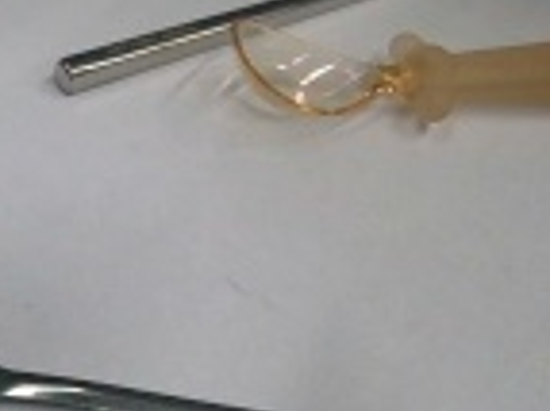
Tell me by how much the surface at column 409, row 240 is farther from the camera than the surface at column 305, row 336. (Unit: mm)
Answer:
26
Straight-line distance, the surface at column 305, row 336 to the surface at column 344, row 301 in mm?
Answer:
13
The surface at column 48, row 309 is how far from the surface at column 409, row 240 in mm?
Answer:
83
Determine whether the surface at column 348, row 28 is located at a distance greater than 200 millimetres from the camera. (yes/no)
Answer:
Yes.
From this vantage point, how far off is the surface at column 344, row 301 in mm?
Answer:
178
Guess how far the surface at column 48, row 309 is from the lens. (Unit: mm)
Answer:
155
